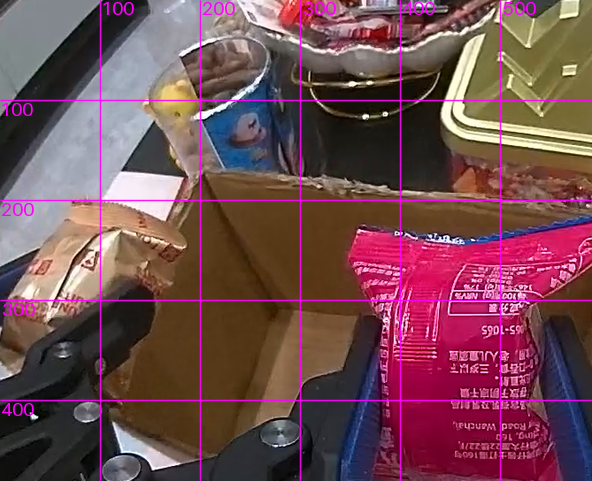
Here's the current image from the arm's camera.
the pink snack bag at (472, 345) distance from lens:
94 millimetres.
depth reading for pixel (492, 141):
335 millimetres.
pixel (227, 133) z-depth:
380 millimetres.
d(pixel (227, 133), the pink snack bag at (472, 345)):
311 millimetres.
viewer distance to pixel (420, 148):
489 millimetres.
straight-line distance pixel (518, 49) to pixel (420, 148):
180 millimetres.
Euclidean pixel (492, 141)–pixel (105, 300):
268 millimetres.
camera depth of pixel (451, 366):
95 millimetres.
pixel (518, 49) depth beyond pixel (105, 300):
152 millimetres.
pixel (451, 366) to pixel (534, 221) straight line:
172 millimetres.
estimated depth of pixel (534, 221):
241 millimetres.
